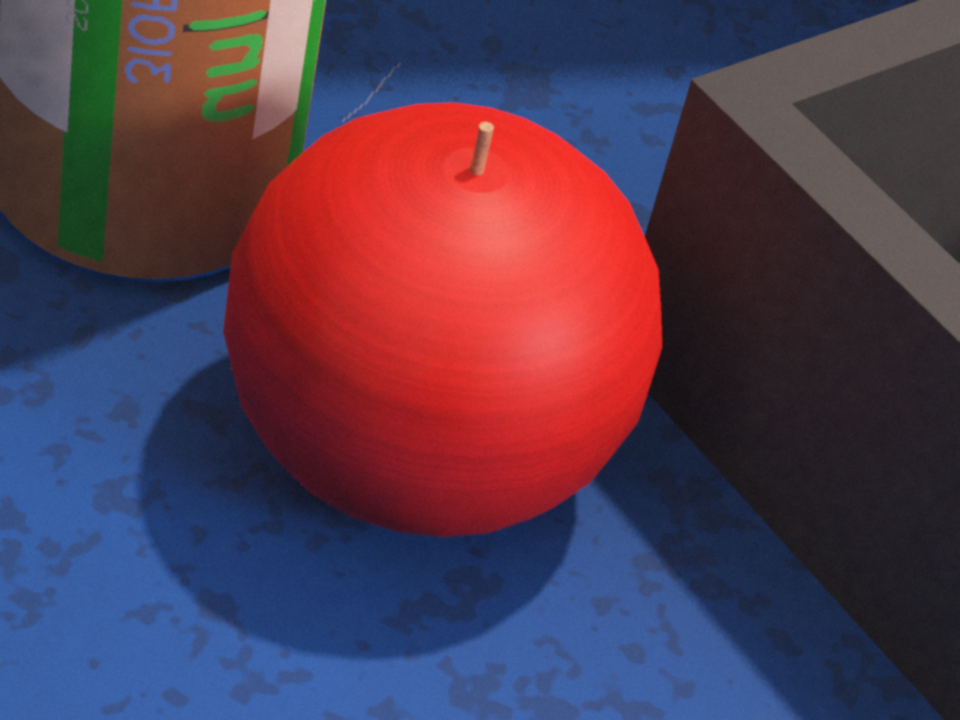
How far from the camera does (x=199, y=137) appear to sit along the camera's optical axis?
464 mm

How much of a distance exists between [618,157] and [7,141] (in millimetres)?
144

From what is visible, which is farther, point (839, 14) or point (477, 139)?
point (839, 14)

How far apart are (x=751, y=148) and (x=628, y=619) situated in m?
0.092

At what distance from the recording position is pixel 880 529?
44.8cm

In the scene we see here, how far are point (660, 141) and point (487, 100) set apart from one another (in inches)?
1.62

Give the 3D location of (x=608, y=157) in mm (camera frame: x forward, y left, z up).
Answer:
(547, -29, 46)

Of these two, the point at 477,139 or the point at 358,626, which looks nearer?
the point at 477,139

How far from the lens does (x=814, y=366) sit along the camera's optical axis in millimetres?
448

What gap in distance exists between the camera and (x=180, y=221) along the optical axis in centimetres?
47.9

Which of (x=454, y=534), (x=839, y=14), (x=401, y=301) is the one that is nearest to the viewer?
(x=401, y=301)

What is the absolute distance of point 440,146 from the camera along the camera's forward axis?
42.5 centimetres

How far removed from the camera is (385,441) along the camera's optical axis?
1.363 feet

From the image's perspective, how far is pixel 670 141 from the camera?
55.5 cm

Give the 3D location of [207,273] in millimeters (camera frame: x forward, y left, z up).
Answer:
(493, 56, 18)

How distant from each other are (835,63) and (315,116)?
0.432ft

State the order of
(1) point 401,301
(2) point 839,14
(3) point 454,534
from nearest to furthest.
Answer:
1. (1) point 401,301
2. (3) point 454,534
3. (2) point 839,14

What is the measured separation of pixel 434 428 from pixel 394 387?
0.010 metres

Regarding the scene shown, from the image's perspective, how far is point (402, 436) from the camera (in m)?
0.414

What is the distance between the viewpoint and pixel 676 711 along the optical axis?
1.450ft

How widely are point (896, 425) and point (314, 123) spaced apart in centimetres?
16.7

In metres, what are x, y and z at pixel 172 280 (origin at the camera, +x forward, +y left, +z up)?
(0.491, 0.063, 0.016)

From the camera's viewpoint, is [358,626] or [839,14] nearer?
[358,626]
